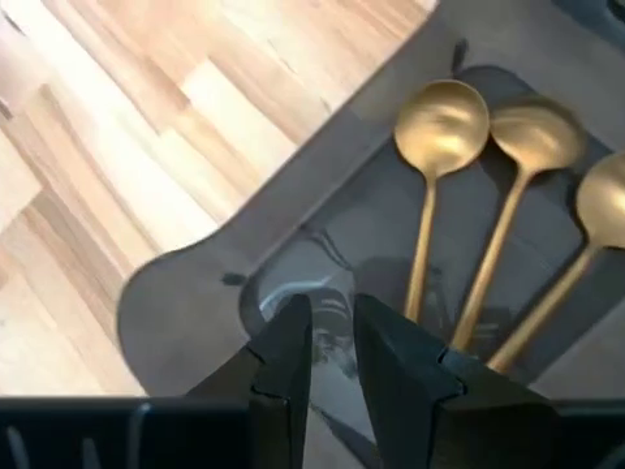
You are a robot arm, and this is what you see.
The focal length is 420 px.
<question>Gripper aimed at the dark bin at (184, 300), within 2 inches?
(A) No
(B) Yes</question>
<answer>(A) No</answer>
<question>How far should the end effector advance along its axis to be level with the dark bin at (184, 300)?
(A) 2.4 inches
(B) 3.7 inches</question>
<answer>(B) 3.7 inches</answer>
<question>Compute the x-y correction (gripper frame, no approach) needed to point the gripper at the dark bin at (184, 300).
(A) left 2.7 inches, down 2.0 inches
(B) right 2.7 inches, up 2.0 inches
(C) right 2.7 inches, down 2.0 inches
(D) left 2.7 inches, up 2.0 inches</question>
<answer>(A) left 2.7 inches, down 2.0 inches</answer>
